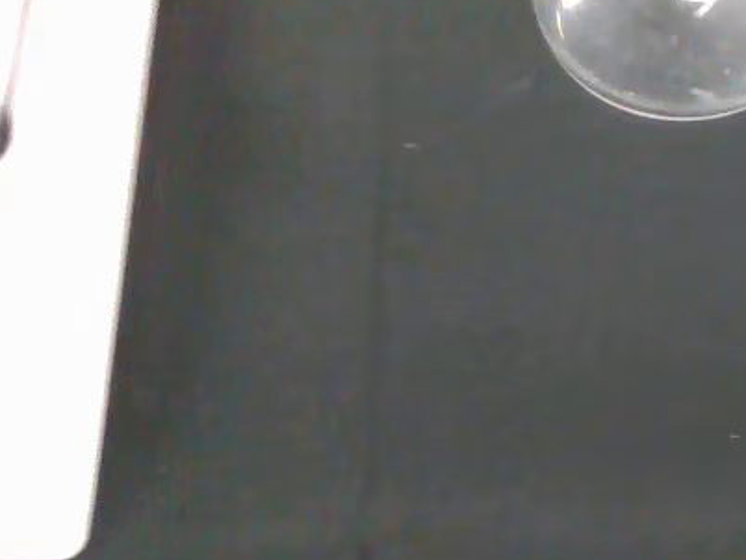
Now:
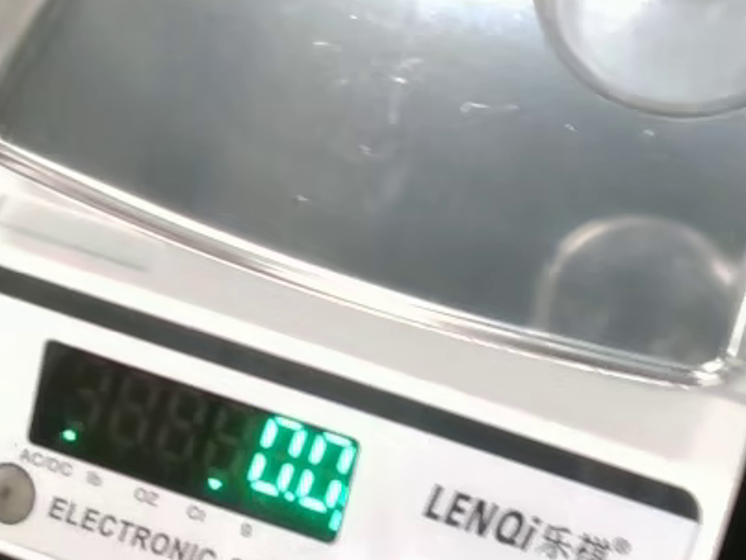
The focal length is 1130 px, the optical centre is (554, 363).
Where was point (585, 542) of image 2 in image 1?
out of view
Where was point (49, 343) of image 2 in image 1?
out of view
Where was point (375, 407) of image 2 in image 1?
out of view
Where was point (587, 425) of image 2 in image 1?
out of view
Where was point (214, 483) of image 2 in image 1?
out of view
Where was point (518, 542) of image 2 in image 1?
out of view
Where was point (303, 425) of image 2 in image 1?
out of view
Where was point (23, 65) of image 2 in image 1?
out of view
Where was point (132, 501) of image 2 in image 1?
out of view
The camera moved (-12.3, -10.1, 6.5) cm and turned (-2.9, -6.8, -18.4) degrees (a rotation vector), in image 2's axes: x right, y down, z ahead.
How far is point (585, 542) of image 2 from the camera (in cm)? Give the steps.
In image 1: out of view, so can't triangulate
Estimated depth ~ 25.0 cm
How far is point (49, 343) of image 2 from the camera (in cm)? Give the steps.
In image 1: out of view, so can't triangulate
Estimated depth ~ 26.4 cm
